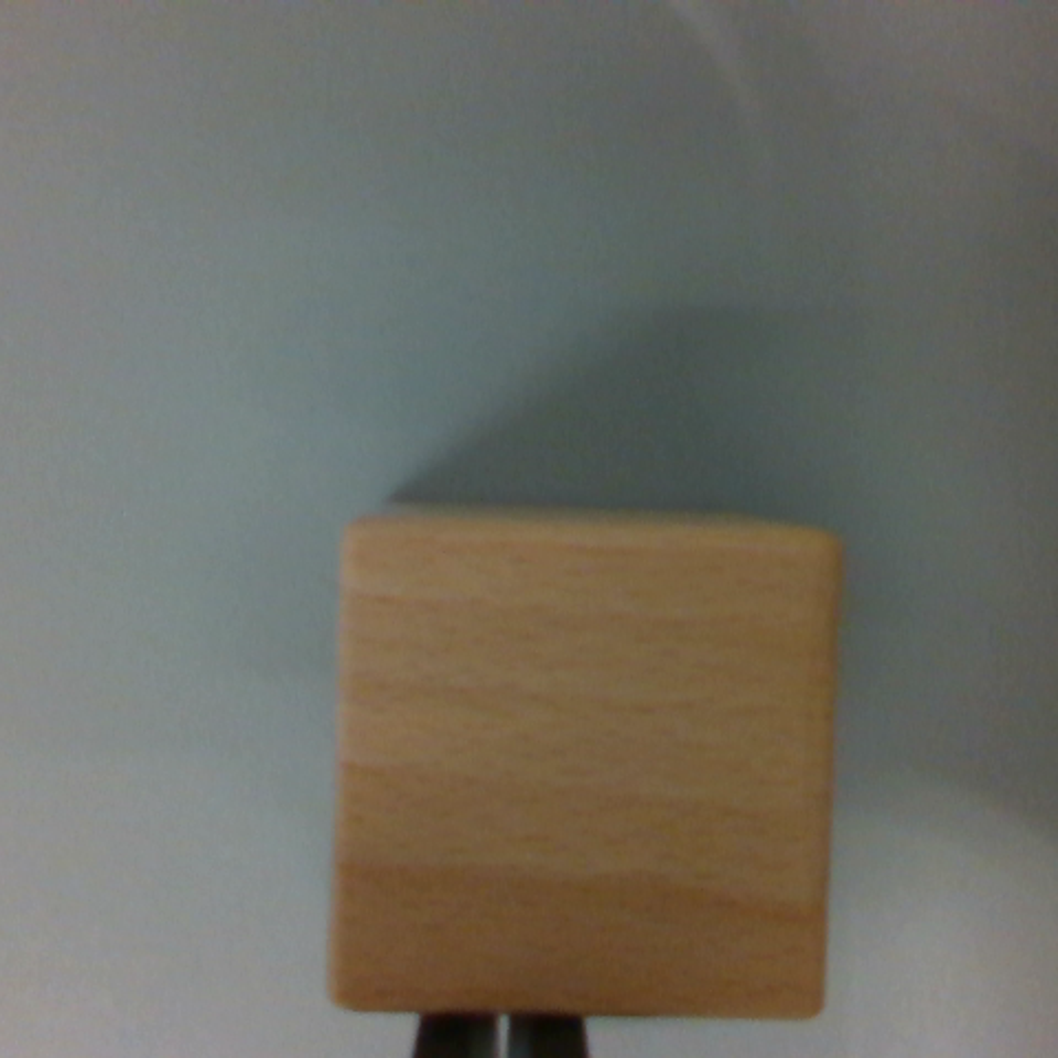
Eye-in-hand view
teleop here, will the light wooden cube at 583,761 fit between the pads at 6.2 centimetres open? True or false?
true
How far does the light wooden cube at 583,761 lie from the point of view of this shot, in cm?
11.6 centimetres
